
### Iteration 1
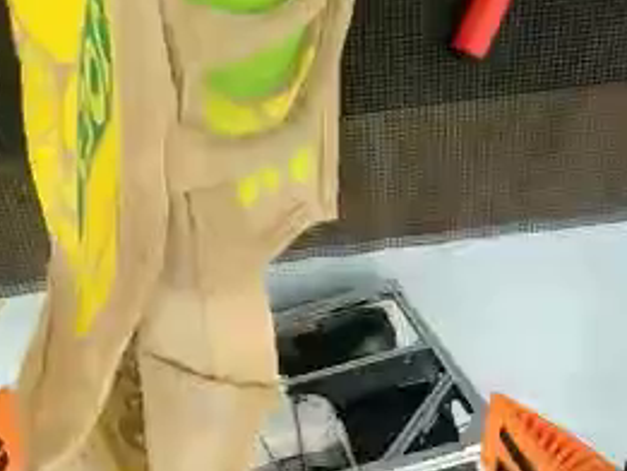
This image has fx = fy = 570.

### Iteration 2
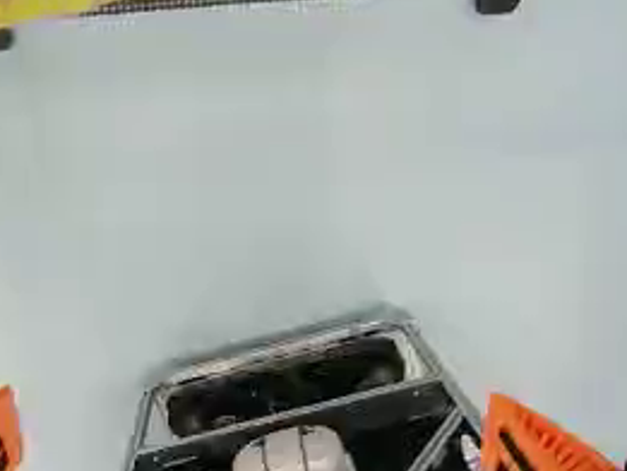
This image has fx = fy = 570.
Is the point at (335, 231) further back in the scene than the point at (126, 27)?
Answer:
yes
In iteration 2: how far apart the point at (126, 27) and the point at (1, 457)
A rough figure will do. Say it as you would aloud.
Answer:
ninety-eight centimetres
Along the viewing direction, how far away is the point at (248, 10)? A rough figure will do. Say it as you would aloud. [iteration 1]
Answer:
thirty-three centimetres
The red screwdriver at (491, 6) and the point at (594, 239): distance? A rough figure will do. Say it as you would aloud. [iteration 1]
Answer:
ninety-eight centimetres
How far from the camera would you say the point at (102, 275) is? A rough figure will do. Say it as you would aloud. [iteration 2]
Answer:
one hundred twelve centimetres
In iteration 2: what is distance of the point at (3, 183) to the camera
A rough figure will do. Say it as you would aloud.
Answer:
one hundred four centimetres
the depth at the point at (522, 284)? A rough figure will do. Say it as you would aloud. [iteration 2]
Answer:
one hundred twenty-five centimetres
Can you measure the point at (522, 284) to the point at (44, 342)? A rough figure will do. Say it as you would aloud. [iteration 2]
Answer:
one hundred one centimetres
